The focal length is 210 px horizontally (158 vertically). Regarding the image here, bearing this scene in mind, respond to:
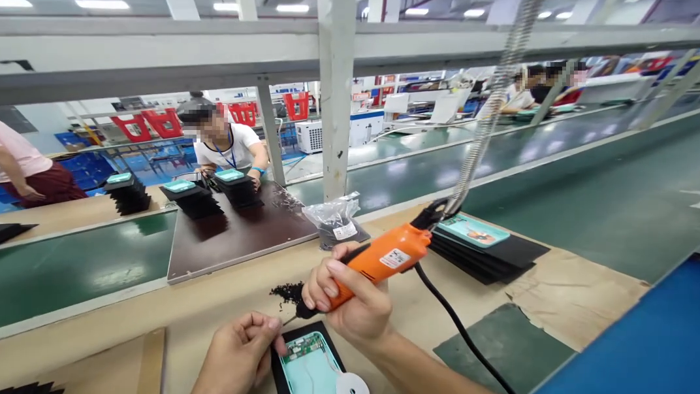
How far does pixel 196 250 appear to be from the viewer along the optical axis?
51.4 cm

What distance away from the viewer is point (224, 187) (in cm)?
62.6

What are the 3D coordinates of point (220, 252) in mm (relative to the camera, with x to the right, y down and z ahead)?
(-370, 216, 524)

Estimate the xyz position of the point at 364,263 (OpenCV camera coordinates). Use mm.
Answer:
(13, 93, 227)

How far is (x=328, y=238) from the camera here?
490mm

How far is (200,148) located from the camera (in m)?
1.079

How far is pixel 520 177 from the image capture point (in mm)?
1036

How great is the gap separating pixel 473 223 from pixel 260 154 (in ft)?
3.044

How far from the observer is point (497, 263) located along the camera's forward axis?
1.443 ft

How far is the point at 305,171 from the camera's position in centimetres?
110.5

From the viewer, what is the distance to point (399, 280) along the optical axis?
0.404m

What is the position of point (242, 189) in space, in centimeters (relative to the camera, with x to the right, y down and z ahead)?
(-36.6, -3.7, 64.6)

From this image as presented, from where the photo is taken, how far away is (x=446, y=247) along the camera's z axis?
50.7cm
